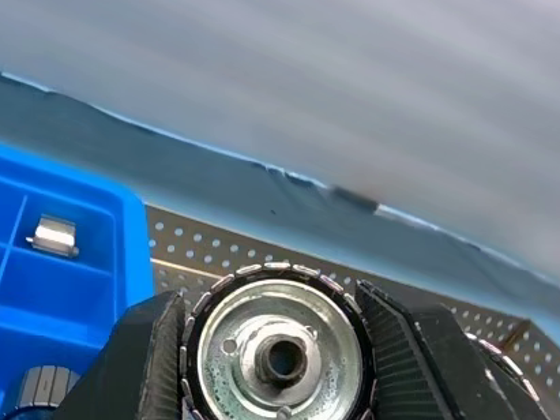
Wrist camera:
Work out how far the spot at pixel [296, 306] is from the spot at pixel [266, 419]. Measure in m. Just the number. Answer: 0.020
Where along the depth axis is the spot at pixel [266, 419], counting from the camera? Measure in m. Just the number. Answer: 0.090
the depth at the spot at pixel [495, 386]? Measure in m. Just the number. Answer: 0.068
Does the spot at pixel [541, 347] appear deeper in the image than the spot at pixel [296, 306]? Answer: Yes.
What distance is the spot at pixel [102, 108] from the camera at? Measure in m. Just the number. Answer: 0.637
